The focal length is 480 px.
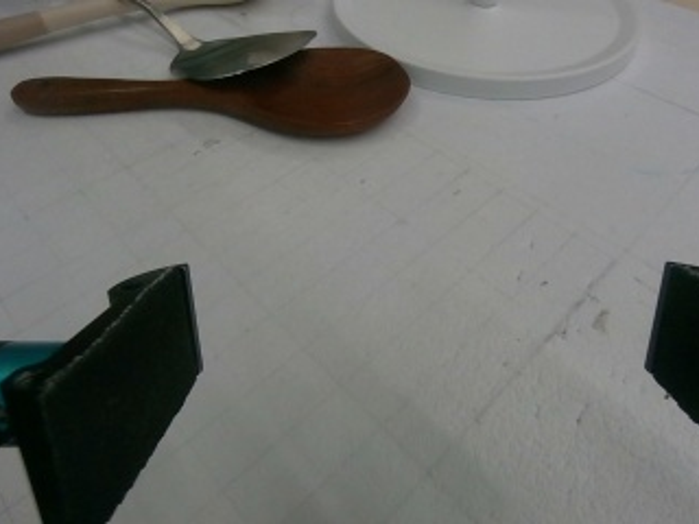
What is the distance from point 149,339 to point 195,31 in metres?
0.308

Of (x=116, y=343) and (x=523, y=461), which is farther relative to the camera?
(x=523, y=461)

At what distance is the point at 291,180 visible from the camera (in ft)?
0.746

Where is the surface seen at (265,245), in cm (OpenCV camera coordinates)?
(-3.5, -0.7, 20.3)

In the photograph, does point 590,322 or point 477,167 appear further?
point 477,167

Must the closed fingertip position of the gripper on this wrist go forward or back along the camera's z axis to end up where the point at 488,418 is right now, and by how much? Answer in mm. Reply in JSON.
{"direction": "forward", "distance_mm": 42}

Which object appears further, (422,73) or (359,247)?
(422,73)

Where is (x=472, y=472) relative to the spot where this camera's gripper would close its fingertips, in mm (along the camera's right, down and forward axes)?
(24, 58, 32)

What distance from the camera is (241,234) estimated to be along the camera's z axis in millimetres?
206

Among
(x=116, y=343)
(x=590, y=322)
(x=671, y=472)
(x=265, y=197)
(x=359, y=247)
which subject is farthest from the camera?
(x=265, y=197)

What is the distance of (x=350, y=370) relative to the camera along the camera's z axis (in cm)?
16.6

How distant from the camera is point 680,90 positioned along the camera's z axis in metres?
0.270

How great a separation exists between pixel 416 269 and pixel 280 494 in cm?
9.6

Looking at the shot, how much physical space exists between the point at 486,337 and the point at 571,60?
7.68 inches

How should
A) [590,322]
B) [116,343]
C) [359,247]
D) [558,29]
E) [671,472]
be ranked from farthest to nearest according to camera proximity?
[558,29]
[359,247]
[590,322]
[671,472]
[116,343]

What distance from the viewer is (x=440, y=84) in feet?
0.883

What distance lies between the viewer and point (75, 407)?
0.061 metres

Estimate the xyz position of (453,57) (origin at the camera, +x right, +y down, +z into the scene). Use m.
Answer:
(0.061, -0.120, 0.276)

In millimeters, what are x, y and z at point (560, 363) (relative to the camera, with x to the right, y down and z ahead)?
(75, 36, 165)

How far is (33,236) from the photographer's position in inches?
8.22

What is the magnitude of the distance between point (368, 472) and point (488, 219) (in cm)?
11.9

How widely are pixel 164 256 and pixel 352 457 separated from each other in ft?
0.369

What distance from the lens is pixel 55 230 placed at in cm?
21.1

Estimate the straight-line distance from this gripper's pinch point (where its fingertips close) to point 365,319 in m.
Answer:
0.069

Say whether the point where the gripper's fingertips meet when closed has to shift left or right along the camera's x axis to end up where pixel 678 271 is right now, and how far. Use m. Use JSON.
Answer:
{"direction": "right", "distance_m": 0.043}

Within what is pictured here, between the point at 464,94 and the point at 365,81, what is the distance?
0.187 ft

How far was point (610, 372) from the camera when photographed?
16.2 centimetres
